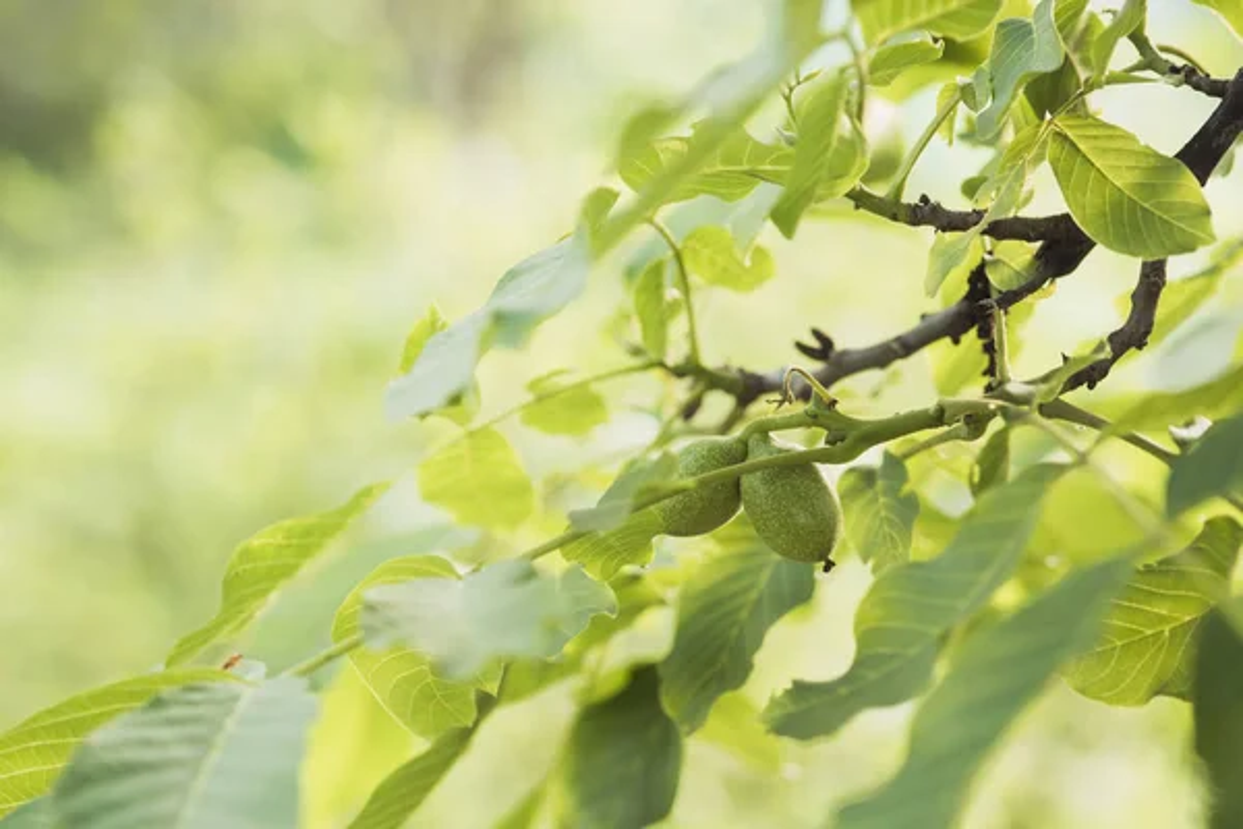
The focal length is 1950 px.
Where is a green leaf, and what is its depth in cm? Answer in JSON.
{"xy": [918, 612], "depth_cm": 50.2}
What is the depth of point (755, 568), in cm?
67.2
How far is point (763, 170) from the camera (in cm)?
58.9
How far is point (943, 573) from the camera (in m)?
0.504
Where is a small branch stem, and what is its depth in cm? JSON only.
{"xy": [682, 287], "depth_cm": 69.9}
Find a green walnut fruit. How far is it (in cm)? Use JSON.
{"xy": [790, 504], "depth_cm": 60.1}
